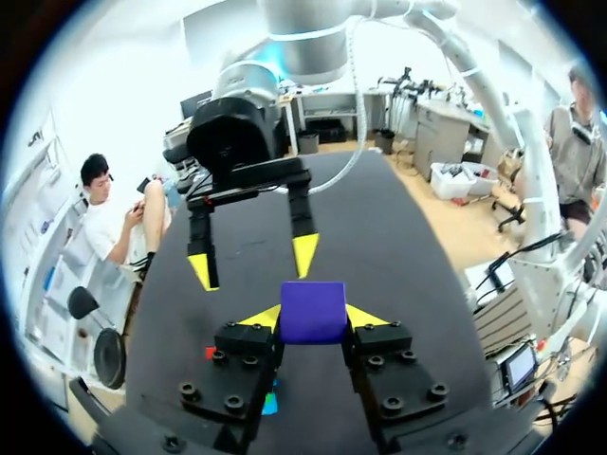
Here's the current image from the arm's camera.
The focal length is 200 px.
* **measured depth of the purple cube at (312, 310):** 9.1 centimetres.
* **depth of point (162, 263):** 39.0 centimetres.
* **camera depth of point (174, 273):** 36.9 centimetres.
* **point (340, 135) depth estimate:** 234.5 centimetres.
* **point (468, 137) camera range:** 146.1 centimetres.
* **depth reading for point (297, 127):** 228.4 centimetres.
